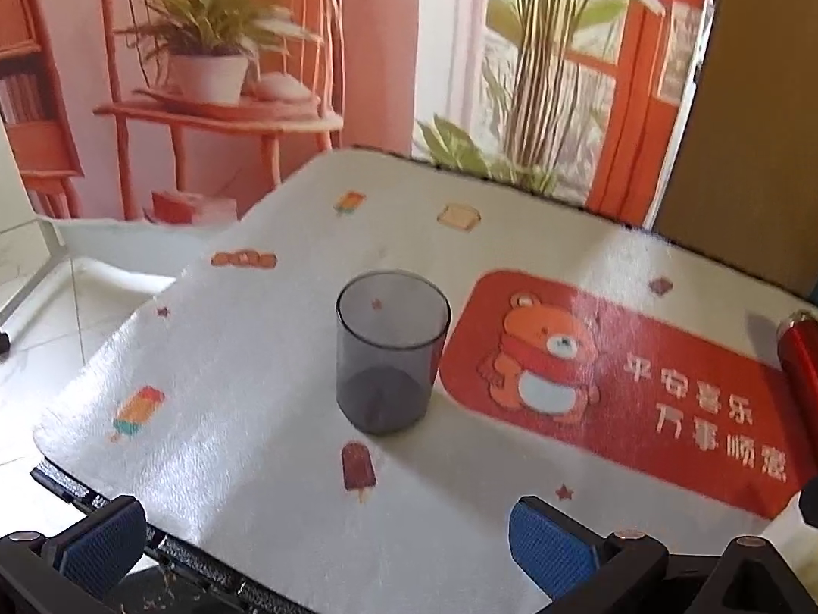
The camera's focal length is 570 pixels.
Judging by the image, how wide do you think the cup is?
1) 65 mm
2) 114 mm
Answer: 1
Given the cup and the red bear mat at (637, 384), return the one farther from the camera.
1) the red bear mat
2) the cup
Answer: 1
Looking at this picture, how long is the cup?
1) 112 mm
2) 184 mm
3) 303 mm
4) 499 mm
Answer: 1
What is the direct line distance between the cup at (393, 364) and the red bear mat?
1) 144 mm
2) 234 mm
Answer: 2
